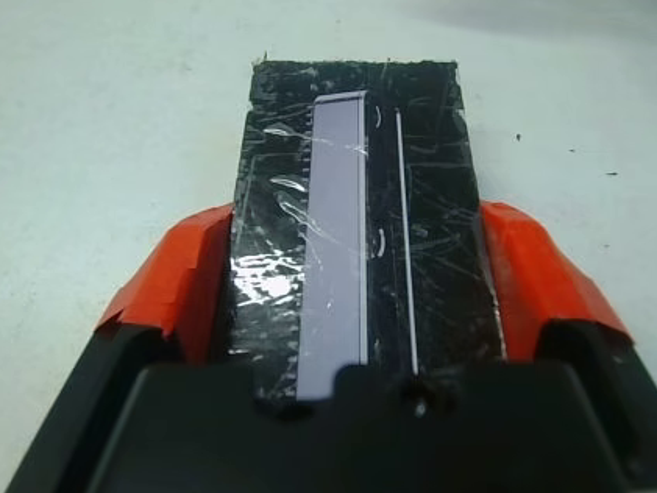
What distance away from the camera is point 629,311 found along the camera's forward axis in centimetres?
12.0

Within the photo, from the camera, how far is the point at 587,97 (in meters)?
0.167

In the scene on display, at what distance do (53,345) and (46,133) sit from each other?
7.3 centimetres

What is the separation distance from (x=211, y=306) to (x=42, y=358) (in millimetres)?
46

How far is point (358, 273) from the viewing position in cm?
10.4

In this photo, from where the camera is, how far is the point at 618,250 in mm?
131

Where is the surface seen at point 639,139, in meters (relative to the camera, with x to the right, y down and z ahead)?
(0.107, -0.037, 0.156)

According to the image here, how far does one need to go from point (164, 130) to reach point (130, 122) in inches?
0.45

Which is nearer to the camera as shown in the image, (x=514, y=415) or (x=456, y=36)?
(x=514, y=415)

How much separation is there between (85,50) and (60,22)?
21mm

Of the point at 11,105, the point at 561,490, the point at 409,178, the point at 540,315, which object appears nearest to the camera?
the point at 561,490

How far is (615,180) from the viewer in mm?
146

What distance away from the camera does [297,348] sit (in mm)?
97

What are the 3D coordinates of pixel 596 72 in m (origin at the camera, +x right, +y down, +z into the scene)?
(0.103, -0.067, 0.176)

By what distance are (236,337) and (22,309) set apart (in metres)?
0.060

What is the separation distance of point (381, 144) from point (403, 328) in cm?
5.1

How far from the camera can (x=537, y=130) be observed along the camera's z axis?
158 mm

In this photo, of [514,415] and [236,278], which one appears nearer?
[514,415]

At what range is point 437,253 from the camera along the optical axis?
0.348 ft

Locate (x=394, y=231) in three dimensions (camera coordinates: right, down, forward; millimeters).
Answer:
(15, -3, 110)

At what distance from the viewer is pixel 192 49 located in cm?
17.7

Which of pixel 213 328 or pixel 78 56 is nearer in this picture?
pixel 213 328

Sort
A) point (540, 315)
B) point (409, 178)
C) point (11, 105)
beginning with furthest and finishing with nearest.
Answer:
point (11, 105), point (409, 178), point (540, 315)
